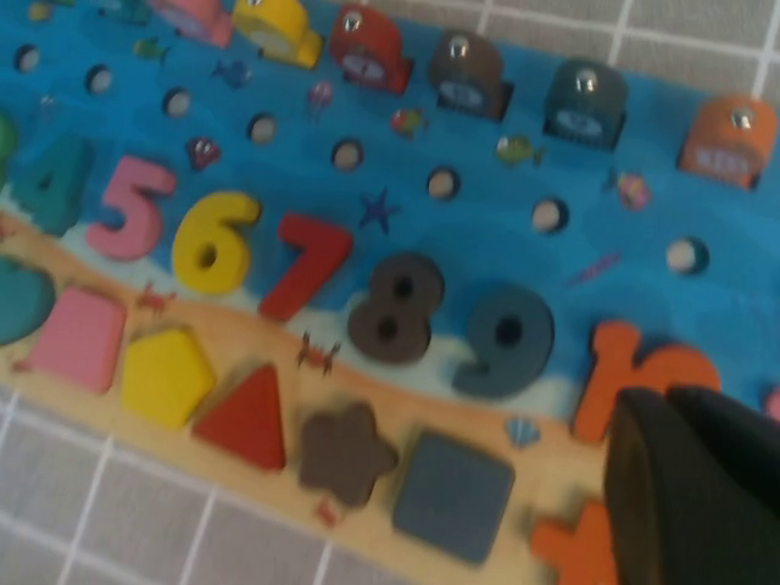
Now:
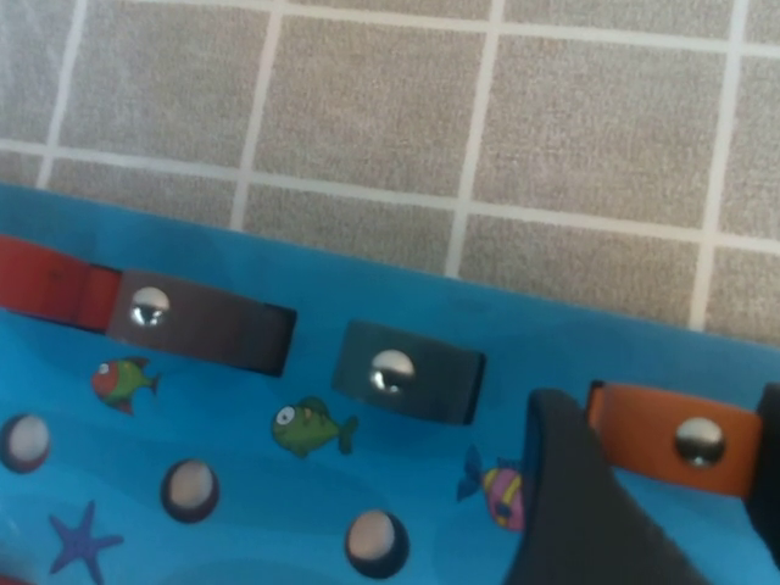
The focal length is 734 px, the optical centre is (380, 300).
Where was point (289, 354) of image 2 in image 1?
[508, 109]
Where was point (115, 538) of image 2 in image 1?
[397, 208]
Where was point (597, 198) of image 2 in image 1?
[702, 29]
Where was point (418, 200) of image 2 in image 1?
[591, 27]
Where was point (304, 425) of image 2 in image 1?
[513, 149]
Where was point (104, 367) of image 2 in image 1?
[398, 114]
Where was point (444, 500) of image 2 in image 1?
[592, 192]
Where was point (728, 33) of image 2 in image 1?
out of view
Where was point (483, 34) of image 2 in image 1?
out of view
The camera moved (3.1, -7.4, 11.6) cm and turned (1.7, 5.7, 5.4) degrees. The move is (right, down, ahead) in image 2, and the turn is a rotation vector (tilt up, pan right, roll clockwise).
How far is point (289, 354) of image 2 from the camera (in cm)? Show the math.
In image 1: (508, 109)
Lens distortion: small
With the camera's turn undone = (508, 109) rotated by (-1.7, -5.7, -5.4) degrees = (416, 126)
Disparity in y = 126 - 354 = -228 px
Pixels from centre = 126 - 300 = -174 px
Depth = (focal length · move down - pixels from centre · move ahead) / disparity = (734 · (-7.4) - (-174) · 11.6) / (-228) = (-5431.6 - (-2018.4)) / (-228) = -3413.2 / (-228) = 15.0 cm
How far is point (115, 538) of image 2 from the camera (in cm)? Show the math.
In image 1: (397, 208)
Lens distortion: small
With the camera's turn undone = (397, 208) rotated by (-1.7, -5.7, -5.4) degrees = (316, 232)
Disparity in y = 232 - 538 = -306 px
Pixels from centre = 232 - 300 = -68 px
Depth = (focal length · move down - pixels from centre · move ahead) / disparity = (734 · (-7.4) - (-68) · 11.6) / (-306) = (-5431.6 - (-788.8)) / (-306) = -4642.8 / (-306) = 15.2 cm
